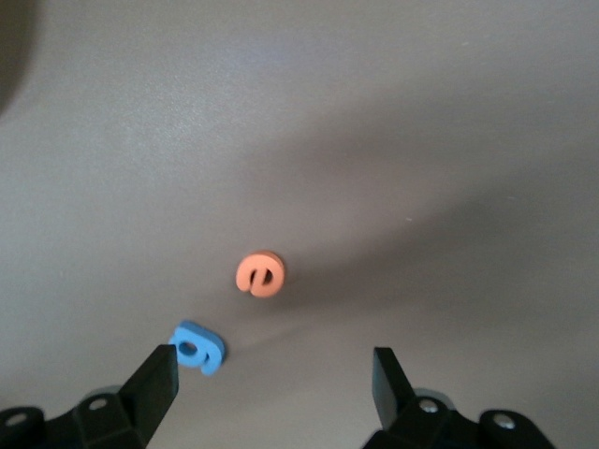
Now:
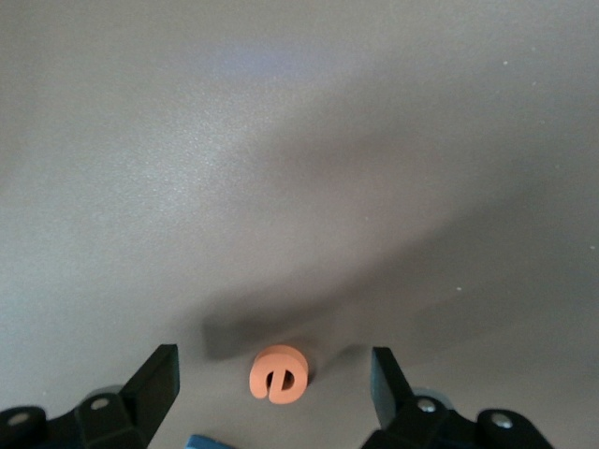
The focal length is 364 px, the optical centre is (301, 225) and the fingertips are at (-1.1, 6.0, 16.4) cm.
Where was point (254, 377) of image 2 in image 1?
[240, 273]
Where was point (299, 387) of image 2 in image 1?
[276, 284]
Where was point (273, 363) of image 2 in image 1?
[257, 262]
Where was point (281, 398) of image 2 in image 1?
[261, 292]
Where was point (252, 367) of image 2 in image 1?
[239, 265]
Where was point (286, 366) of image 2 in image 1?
[267, 265]
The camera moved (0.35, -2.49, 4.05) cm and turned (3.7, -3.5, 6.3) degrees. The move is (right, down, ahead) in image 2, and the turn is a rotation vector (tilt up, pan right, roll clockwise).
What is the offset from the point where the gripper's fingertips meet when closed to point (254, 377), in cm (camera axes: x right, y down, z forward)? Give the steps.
Match in image 1: (240, 273)
Lens distortion: small
With the camera's turn undone = (240, 273) rotated by (-3.7, 3.5, -6.3) degrees = (269, 302)
Parallax in y = 302 - 377 = -75 px
Pixels from centre = 302 - 225 = 77 px
Depth = (focal length · move down - pixels from centre · move ahead) / parallax = (364 · (-2.49) - 77 · 4.05) / (-75) = (-906.36 - 311.85) / (-75) = -1218.21 / (-75) = 16.2 cm
Right of the camera = (x - centre x) · depth / focal length = (254 - 301) · 16.2 / 364 = -2.1 cm
Down from the camera = (y - centre y) · depth / focal length = (377 - 225) · 16.2 / 364 = 6.8 cm
From the fingertips = (right, down, depth) - fingertips = (-2.1, 6.8, 16.2) - (-1.1, 6.0, 16.4) = (-1.0, 0.8, -0.2) cm
Between the fingers? yes
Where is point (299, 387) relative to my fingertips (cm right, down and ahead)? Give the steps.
Match in image 1: (276, 284)
Lens distortion: small
With the camera's turn undone = (276, 284) rotated by (-3.7, 3.5, -6.3) degrees = (306, 309)
Parallax in y = 309 - 387 = -78 px
Pixels from centre = 309 - 225 = 84 px
Depth = (focal length · move down - pixels from centre · move ahead) / parallax = (364 · (-2.49) - 84 · 4.05) / (-78) = (-906.36 - 340.2) / (-78) = -1246.56 / (-78) = 16.0 cm
Right of the camera = (x - centre x) · depth / focal length = (299 - 301) · 16.0 / 364 = -0.1 cm
Down from the camera = (y - centre y) · depth / focal length = (387 - 225) · 16.0 / 364 = 7.1 cm
From the fingertips = (right, down, depth) - fingertips = (-0.1, 7.1, 16.0) - (-1.1, 6.0, 16.4) = (1.0, 1.1, -0.4) cm
Between the fingers? maybe
